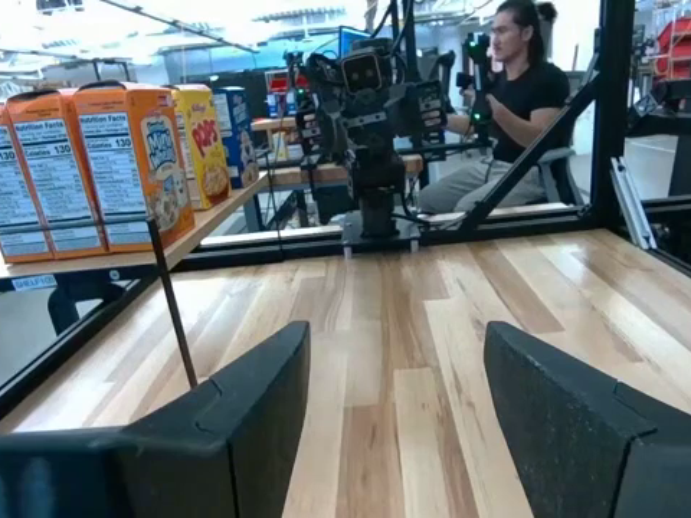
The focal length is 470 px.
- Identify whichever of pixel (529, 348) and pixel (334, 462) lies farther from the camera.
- Pixel (334, 462) is farther.
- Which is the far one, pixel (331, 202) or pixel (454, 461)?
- Pixel (331, 202) is further away.
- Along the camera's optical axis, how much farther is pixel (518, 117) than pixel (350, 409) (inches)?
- 58.0 in, approximately.
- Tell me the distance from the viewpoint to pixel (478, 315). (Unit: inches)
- About 20.2 in.
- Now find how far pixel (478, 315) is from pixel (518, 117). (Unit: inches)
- Best guess: 62.6 in.
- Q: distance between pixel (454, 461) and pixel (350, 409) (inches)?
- The distance is about 3.9 in.
